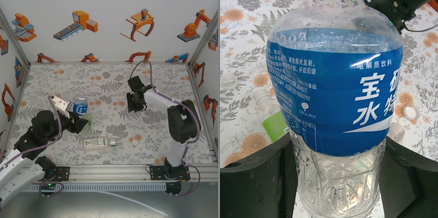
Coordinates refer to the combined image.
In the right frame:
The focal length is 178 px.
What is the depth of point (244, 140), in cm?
33.4
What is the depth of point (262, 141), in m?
0.34
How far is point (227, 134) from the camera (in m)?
0.33
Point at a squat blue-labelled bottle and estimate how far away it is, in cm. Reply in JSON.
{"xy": [333, 90], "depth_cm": 6.4}
